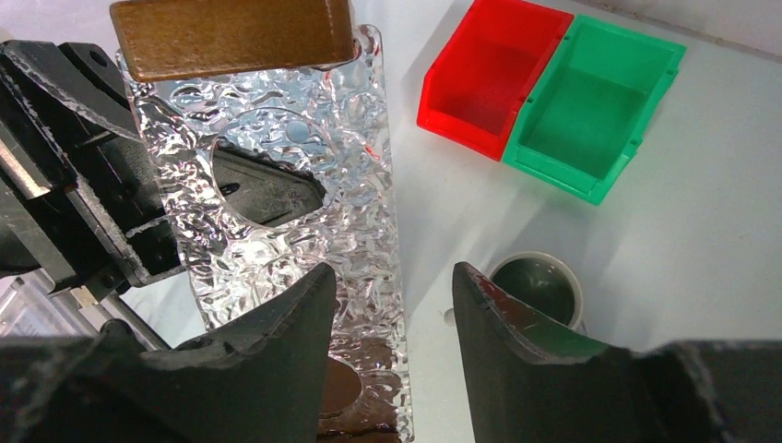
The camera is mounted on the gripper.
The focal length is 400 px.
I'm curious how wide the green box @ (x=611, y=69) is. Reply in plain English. 11.8 centimetres
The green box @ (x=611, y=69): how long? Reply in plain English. I'd guess 18.4 centimetres.
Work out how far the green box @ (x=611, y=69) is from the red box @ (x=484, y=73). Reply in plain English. Somewhere around 15.4 centimetres.
